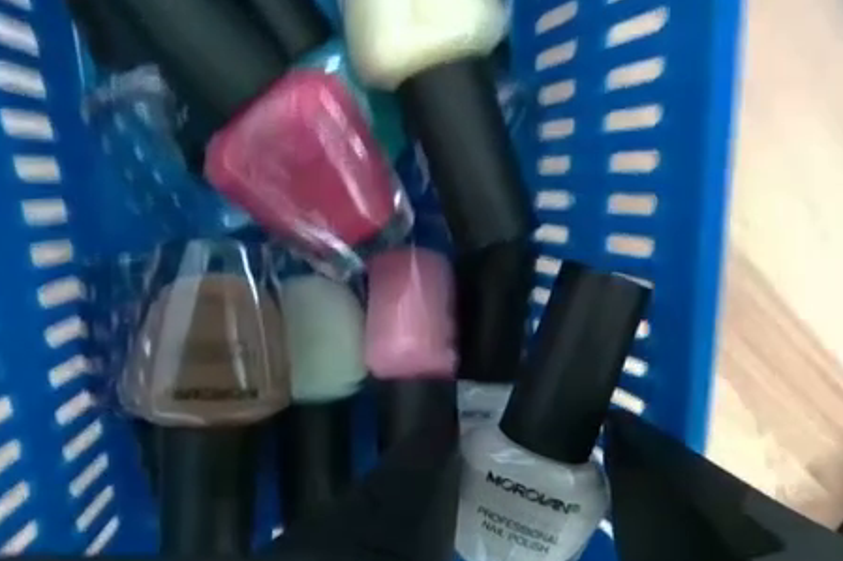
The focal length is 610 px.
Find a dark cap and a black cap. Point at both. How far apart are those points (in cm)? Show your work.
Dark cap: pixel (494, 271), depth: about 10.9 cm
Black cap: pixel (560, 398), depth: about 9.7 cm
Offset across the image: about 2.4 cm
Depth offset = 10.9 - 9.7 = 1.2 cm
Distance = sqrt(offset across the image^2 + depth offset^2) = sqrt(2.4^2 + 1.2^2) = 2.7 cm
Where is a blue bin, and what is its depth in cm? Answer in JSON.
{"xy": [10, 477], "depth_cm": 9.2}
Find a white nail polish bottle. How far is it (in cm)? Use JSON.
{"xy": [536, 486], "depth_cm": 9.6}
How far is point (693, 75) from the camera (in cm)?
9.1
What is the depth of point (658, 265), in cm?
10.3
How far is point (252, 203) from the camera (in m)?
0.096
